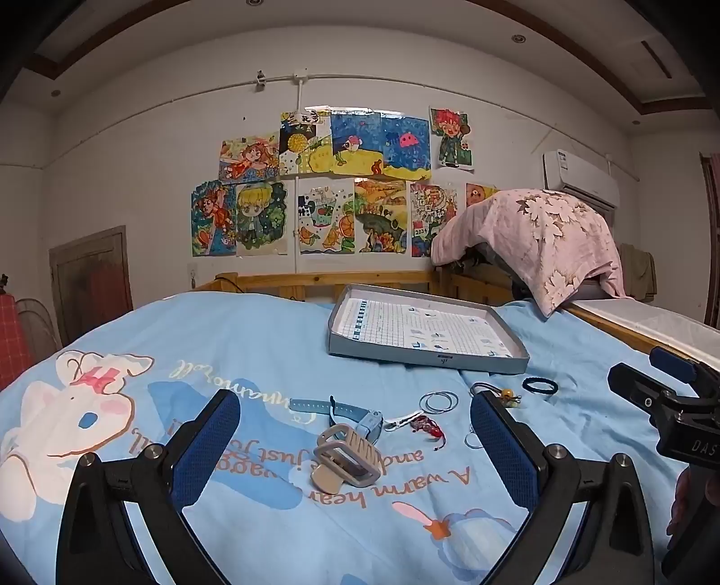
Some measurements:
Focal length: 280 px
Query: Camera distance of point column 372, row 433? A rough figure will do.
Result: 271 millimeters
Query: Camera distance of point column 303, row 379? A rough figure will do.
Result: 371 millimeters
Query: Camera distance of point column 513, row 134? A rough figure will do.
Result: 1208 millimeters
Query: Camera distance of point column 141, row 278? A rough figure will do.
Result: 1184 millimeters
Query: Camera distance of point column 267, row 128? A rough figure will do.
Result: 1084 millimeters
Query: Camera distance of point column 427, row 173? A rough figure will do.
Result: 1234 millimeters
Query: What is the distance between the camera and point column 395, row 366? A rough figure will do.
Result: 428 millimeters
